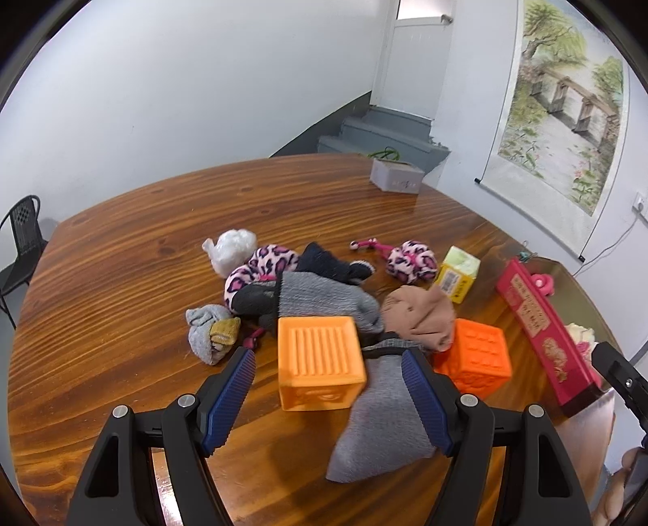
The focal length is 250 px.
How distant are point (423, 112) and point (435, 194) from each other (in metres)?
1.352

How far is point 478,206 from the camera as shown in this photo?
1257mm

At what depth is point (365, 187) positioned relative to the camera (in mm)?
528

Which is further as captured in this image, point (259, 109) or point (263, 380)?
point (259, 109)

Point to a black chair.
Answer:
(22, 239)

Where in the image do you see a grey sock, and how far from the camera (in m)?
[324,300], 0.193 m

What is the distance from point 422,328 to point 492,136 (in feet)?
4.866

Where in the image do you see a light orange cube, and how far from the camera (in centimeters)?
[320, 360], 15.2 centimeters

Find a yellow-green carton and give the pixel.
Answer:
(460, 273)

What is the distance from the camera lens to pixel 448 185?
1.400 m

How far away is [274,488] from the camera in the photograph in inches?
4.93

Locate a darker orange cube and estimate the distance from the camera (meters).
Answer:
[474,360], 0.163 meters

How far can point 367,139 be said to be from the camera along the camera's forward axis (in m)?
1.630

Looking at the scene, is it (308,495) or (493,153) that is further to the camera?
(493,153)

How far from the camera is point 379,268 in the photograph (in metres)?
0.314

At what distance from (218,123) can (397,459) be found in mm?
1870

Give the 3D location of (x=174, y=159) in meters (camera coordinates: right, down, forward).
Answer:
(-1.043, -0.854, 1.308)

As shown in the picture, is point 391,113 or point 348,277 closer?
point 348,277

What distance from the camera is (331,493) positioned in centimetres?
12.7

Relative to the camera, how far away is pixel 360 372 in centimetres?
14.8

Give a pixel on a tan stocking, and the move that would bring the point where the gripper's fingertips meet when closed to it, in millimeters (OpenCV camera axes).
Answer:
[421,320], offset (74, -7, 54)

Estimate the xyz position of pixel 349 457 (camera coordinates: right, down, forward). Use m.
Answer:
(0.013, 0.107, 0.128)

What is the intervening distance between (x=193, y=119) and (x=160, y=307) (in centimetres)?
164.0
